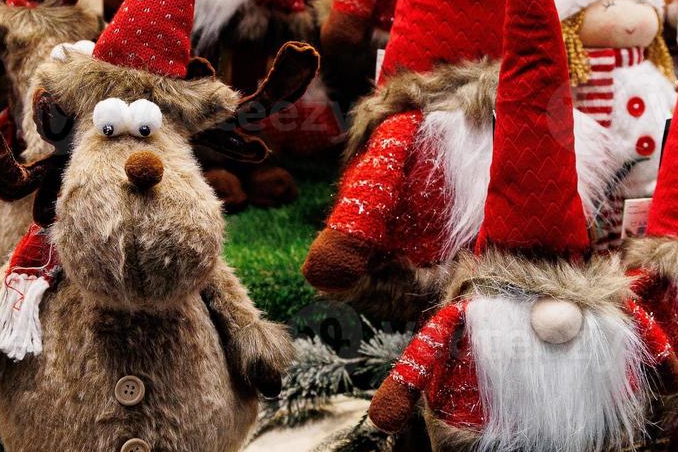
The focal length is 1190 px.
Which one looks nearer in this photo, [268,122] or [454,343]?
[454,343]

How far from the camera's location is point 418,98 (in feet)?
4.79

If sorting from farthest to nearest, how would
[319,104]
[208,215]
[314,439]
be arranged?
1. [319,104]
2. [314,439]
3. [208,215]

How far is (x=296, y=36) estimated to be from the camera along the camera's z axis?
6.64 ft

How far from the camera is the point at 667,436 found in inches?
55.8

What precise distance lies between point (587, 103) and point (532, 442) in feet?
1.71

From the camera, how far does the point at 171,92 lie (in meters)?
1.20

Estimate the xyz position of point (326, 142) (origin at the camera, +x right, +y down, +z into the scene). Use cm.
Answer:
(-2, -15, 216)

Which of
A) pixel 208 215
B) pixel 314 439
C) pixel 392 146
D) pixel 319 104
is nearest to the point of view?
pixel 208 215

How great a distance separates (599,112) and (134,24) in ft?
2.22

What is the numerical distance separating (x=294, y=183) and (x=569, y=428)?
1.02 meters

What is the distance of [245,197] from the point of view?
2.11m

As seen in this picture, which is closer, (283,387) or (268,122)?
(283,387)

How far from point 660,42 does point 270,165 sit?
784 mm

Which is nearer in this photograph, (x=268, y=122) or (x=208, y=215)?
(x=208, y=215)

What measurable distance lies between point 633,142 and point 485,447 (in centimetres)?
53

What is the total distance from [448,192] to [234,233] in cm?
61

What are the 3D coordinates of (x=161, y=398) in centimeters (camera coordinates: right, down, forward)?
(-18, 17, 123)

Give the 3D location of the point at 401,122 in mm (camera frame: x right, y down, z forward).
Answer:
(78, -128, 1465)

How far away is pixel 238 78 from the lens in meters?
2.05

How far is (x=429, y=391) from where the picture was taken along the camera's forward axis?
4.29 ft

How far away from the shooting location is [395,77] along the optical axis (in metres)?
1.50

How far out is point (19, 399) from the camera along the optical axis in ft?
4.15
